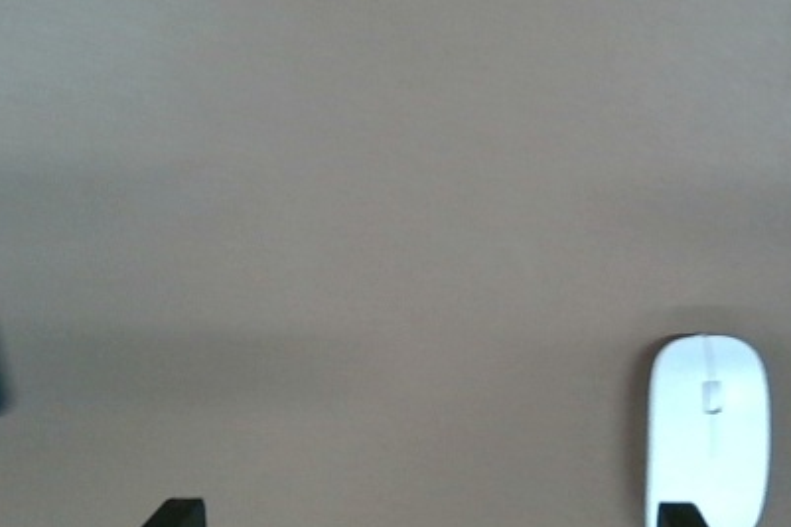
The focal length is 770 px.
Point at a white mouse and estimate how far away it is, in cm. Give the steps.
Pixel: (707, 383)
Endpoints: (647, 437), (767, 440)
Apparent size = sqrt((767 - 647)**2 + (440 - 437)**2) = 120 px
Real size ~ 5.6 cm
Distance from the camera = focal length * real size / apparent size = 770 * 5.6 / 120 = 35.9 cm
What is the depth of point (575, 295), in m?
0.370
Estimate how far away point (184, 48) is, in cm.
34.5
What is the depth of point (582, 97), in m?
0.354
